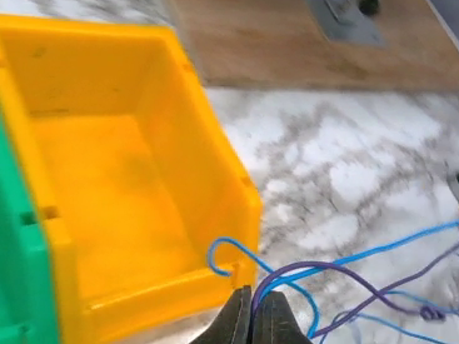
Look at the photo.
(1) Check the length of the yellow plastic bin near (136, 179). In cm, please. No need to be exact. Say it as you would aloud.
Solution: Eighteen centimetres
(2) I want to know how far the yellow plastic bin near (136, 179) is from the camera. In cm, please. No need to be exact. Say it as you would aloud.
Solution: Thirty-five centimetres
